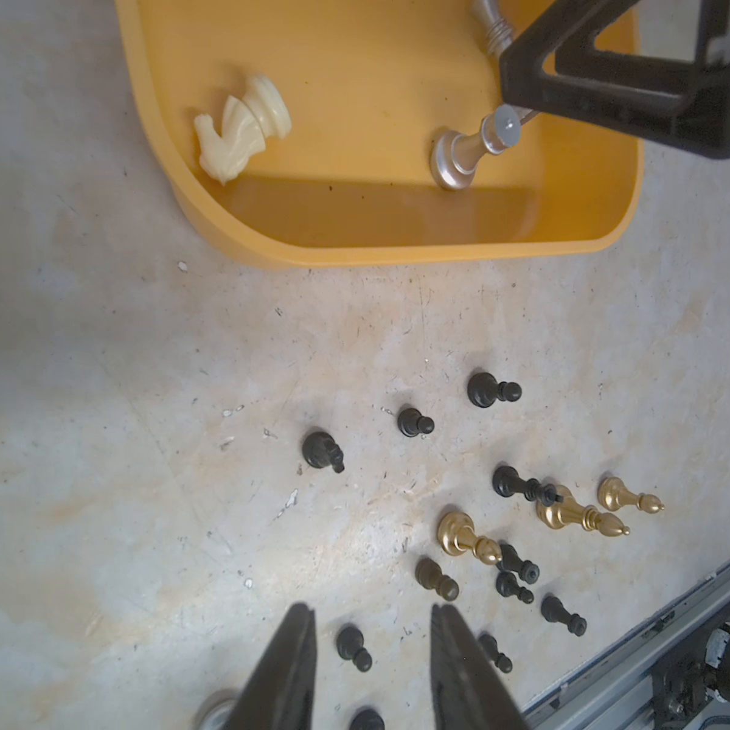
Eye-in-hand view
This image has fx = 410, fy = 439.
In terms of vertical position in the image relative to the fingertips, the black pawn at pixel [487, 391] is further up.
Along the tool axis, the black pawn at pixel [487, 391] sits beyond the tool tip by 16 centimetres.
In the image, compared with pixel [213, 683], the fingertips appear higher.
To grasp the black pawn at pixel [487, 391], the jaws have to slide right.
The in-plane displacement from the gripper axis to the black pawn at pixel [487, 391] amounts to 8 centimetres right and 3 centimetres down.
